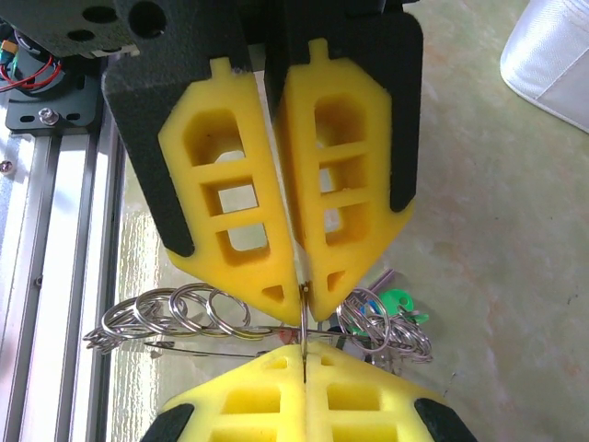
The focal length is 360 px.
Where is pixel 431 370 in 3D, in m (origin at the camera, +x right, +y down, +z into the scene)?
(0.092, 0.103, 0.245)

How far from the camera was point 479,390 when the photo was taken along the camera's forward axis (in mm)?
243

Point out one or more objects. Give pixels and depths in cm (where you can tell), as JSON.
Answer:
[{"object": "green tag", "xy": [398, 305], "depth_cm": 25.2}, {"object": "keyring", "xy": [303, 324]}]

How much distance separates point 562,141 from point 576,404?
0.217 m

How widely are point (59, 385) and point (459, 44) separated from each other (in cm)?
44.1

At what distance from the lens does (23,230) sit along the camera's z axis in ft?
0.860

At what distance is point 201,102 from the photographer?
0.065m

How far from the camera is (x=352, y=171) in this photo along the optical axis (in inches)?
3.28

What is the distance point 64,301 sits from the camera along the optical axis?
248mm

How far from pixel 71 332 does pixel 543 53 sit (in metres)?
0.423

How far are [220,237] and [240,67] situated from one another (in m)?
0.035

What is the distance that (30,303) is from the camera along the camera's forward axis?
246mm

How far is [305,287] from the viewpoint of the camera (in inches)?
3.63

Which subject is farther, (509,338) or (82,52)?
(509,338)

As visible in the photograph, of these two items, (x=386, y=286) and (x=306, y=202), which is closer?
(x=306, y=202)

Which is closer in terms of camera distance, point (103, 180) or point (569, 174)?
point (103, 180)

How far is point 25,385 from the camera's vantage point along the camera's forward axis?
229mm

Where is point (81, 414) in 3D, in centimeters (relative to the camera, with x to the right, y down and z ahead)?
(-13.7, 12.3, 22.5)
